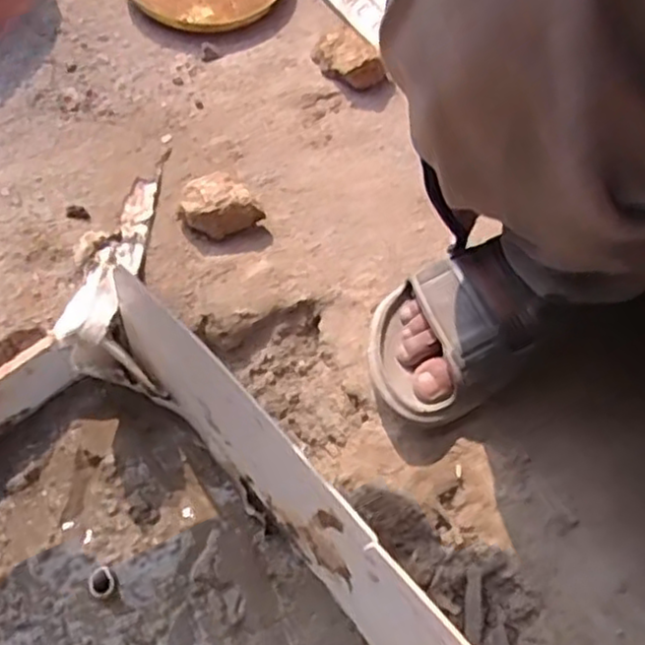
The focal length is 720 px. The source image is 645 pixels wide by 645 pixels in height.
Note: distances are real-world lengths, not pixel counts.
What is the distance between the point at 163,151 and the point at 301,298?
0.20m

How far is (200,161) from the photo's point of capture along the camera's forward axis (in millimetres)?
648

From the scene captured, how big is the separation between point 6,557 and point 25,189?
30.1 centimetres

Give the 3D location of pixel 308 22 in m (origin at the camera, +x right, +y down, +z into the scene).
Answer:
(-0.014, -0.315, 0.745)

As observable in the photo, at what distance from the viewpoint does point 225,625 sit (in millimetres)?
510

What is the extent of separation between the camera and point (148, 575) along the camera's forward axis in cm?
51.9

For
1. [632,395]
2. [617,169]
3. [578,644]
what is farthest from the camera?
[632,395]

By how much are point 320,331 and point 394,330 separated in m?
0.07

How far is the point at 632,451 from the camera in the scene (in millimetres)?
555

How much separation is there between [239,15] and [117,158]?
21.2 centimetres

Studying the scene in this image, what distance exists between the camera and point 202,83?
69.4 cm

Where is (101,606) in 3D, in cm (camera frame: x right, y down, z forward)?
(-15.4, 19.8, 50.7)

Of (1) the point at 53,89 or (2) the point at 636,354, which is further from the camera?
(1) the point at 53,89

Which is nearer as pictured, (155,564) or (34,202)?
(155,564)

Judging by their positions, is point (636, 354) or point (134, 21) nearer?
point (636, 354)

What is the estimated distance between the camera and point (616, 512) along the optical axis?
530 millimetres

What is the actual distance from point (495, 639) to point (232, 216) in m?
0.38

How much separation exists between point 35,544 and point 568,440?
404 mm

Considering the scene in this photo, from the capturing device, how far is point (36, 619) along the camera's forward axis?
0.50m

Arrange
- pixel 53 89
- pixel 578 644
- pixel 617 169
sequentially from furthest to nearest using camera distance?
pixel 53 89, pixel 578 644, pixel 617 169

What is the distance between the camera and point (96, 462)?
21.46 inches

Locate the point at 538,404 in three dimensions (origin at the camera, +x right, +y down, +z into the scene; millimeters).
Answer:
(168, 64, 566)

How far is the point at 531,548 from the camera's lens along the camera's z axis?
51.6 centimetres
